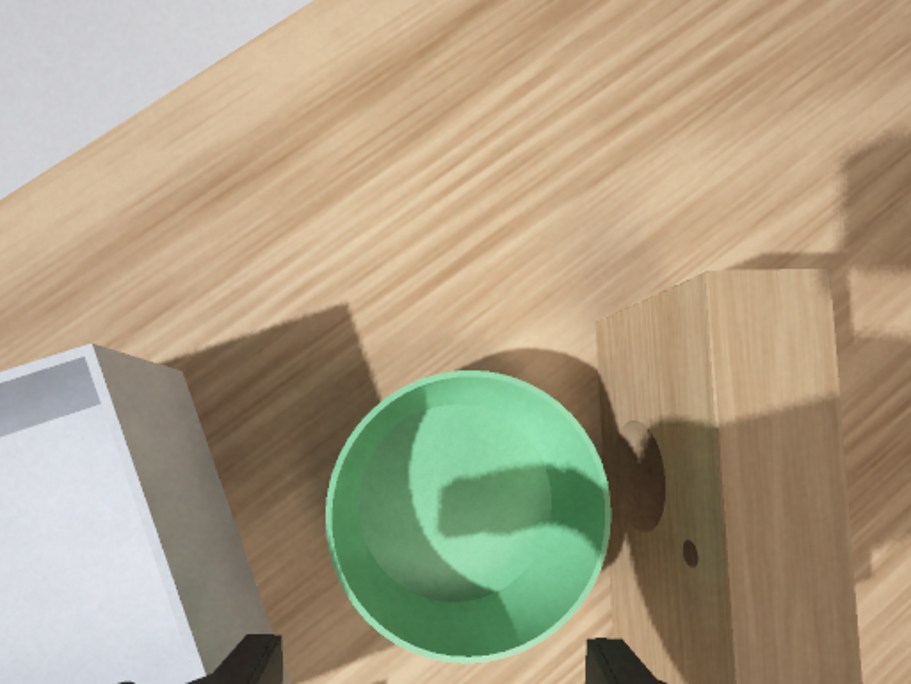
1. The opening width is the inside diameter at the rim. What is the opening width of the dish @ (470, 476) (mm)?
82
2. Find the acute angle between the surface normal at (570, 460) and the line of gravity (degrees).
76
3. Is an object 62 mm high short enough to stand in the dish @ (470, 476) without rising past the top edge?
No
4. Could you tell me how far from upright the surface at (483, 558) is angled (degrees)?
90
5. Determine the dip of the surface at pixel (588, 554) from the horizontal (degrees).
85
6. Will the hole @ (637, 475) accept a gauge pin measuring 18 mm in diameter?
Yes
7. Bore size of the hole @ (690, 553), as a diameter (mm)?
7
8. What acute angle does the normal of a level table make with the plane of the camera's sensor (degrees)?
78
